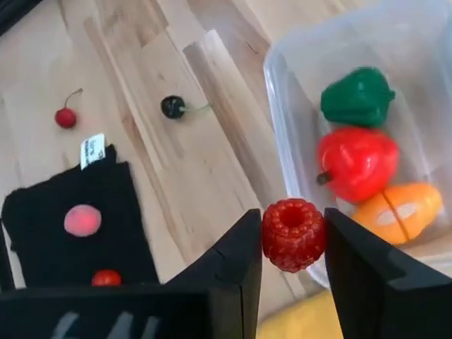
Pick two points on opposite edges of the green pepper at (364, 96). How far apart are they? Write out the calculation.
True span: about 5.4 cm
Opposite edges: (322, 92), (391, 99)
Span in the image = sqrt((391 - 322)^2 + (99 - 92)^2) = 69 px
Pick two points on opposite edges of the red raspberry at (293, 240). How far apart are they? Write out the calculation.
True span: about 2.4 cm
Opposite edges: (293, 198), (293, 272)
Span in the image = 272 - 198 = 74 px
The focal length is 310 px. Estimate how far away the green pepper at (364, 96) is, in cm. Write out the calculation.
Depth = focal length * true span / span in the image = 310 * 5.4 / 69 = 24.3 cm
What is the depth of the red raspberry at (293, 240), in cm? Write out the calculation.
Depth = focal length * true span / span in the image = 310 * 2.4 / 74 = 10.1 cm
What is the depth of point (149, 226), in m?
0.318
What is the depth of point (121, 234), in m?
0.319
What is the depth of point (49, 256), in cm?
33.0
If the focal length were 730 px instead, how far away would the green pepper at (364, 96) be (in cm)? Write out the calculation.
Depth = focal length * true span / span in the image = 730 * 5.4 / 69 = 57.1 cm
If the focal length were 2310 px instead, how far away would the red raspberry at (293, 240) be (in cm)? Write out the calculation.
Depth = focal length * true span / span in the image = 2310 * 2.4 / 74 = 74.9 cm
